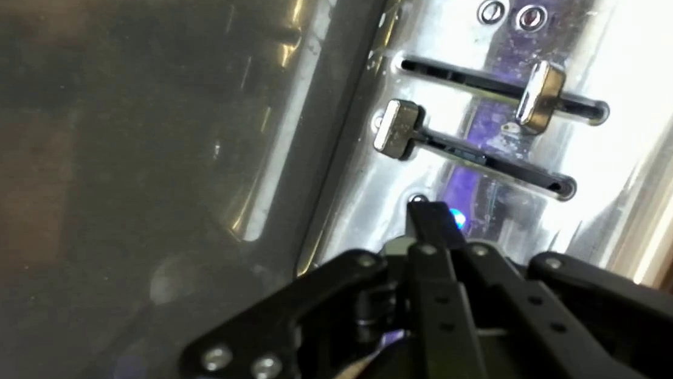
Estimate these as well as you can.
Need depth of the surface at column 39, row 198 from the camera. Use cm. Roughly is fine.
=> Roughly 21cm from the viewpoint.
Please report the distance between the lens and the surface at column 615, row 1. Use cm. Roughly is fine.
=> 18cm.
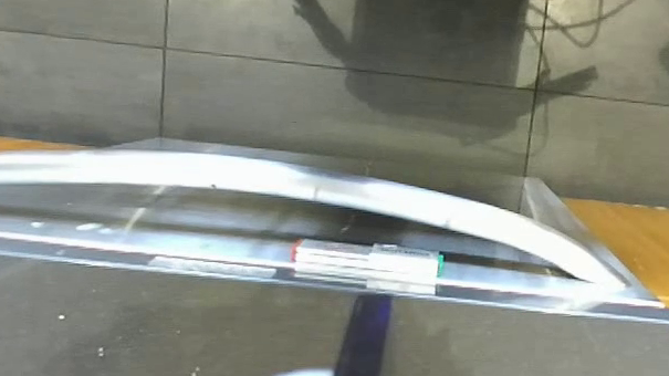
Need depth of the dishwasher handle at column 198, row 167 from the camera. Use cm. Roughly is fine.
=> Roughly 63cm from the viewpoint.
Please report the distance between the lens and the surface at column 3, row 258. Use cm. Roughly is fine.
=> 54cm.
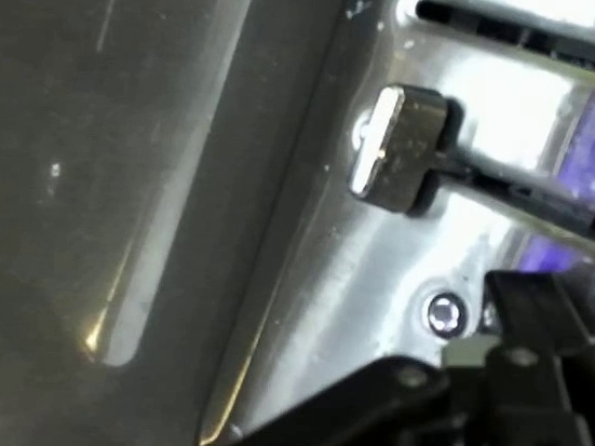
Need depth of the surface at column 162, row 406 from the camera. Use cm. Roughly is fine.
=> Roughly 27cm from the viewpoint.
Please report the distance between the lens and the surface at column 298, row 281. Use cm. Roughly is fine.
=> 21cm.
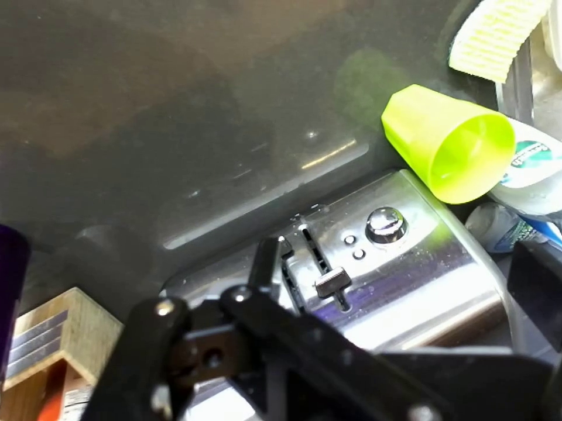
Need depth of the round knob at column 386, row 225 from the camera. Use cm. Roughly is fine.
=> Roughly 37cm from the viewpoint.
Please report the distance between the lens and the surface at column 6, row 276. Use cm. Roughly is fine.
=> 37cm.
